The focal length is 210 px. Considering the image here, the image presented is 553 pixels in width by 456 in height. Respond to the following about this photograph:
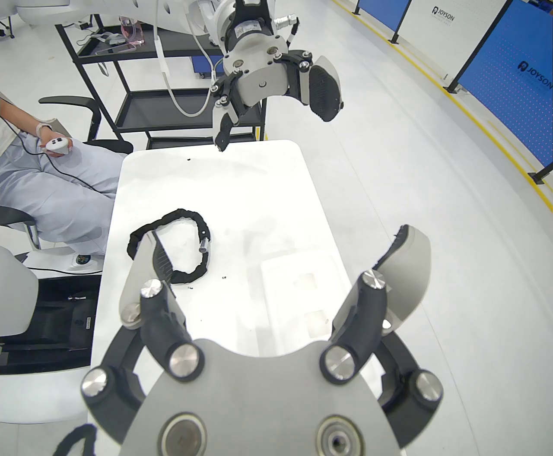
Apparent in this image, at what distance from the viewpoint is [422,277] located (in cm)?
8.0

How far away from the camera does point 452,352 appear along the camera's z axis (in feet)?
3.214

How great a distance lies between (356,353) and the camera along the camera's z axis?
0.209ft

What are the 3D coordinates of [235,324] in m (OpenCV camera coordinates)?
(-0.081, 0.232, 0.459)

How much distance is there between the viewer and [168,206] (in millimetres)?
589

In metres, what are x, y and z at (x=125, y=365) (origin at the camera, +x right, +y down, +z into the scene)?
(-0.054, 0.054, 0.073)

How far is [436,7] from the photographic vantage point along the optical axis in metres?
2.232

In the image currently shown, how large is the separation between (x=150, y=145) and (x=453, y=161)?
2.396 meters

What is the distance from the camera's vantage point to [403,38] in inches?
109.70

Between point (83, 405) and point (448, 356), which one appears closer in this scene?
point (83, 405)

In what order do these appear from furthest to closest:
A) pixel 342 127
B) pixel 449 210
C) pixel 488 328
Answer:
pixel 342 127 > pixel 449 210 > pixel 488 328

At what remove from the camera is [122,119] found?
1.054 m

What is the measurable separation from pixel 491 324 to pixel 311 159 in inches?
59.12

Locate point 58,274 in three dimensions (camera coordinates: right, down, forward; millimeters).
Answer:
(-767, 195, 700)

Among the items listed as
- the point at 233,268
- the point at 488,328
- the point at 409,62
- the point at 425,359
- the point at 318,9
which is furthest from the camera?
the point at 318,9

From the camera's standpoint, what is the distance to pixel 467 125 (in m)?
2.033

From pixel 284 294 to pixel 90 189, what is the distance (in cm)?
76.7

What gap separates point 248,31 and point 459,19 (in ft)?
11.721

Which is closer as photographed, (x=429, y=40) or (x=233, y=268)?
(x=233, y=268)

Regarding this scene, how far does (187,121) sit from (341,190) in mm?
1057

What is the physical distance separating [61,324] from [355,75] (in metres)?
3.061

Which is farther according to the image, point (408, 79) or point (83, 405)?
point (408, 79)

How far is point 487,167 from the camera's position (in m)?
1.736
